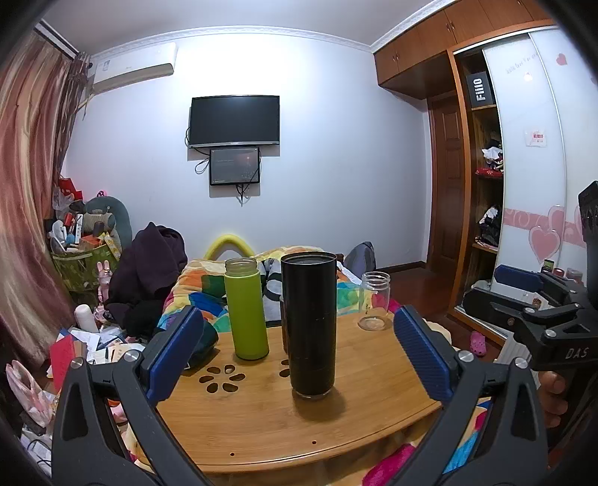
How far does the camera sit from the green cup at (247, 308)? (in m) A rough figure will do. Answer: About 0.36 m.
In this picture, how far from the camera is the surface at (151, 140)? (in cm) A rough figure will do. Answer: About 148 cm.
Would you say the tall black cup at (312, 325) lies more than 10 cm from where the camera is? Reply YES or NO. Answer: YES.
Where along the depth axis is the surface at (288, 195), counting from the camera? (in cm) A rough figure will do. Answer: About 192 cm.
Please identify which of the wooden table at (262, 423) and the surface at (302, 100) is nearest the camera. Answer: The wooden table at (262, 423).
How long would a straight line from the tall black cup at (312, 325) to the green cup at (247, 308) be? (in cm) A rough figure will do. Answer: About 15 cm.
